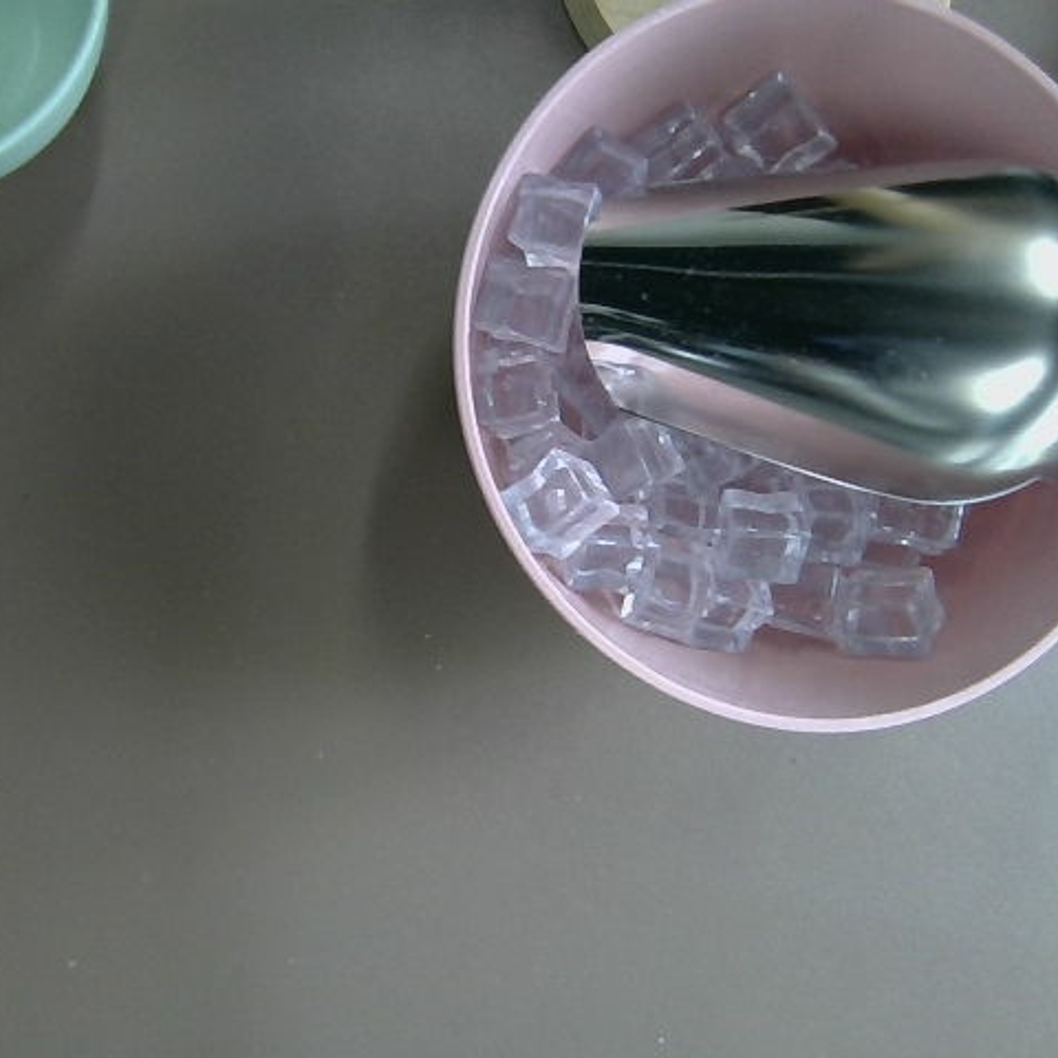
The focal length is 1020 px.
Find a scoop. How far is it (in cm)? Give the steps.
Position in the image: (924, 331)
Edge pixels: (862, 170), (862, 488)
Size in the image = 488 - 170 = 318 px
Real size ~ 8.5 cm
Distance = focal length * real size / size in the image = 1020 * 8.5 / 318 = 27.3 cm
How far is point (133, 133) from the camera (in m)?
0.341
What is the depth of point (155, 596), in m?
0.339
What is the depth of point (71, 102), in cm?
30.3
